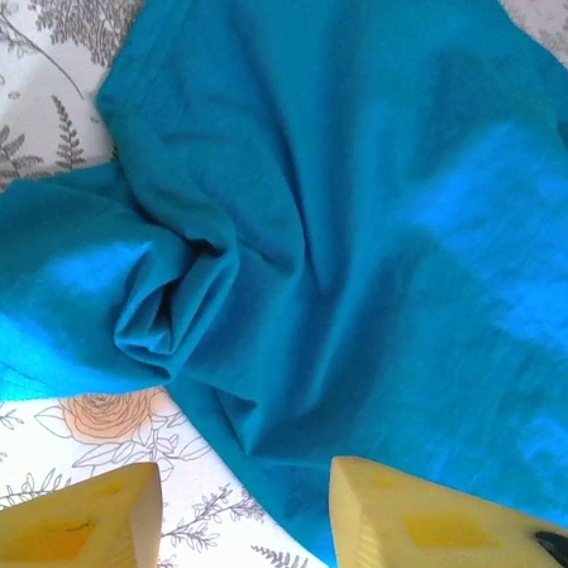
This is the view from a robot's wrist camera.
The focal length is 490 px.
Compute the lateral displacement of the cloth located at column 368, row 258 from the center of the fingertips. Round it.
Right by 0.06m.
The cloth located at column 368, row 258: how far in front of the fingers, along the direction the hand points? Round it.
0.16m.
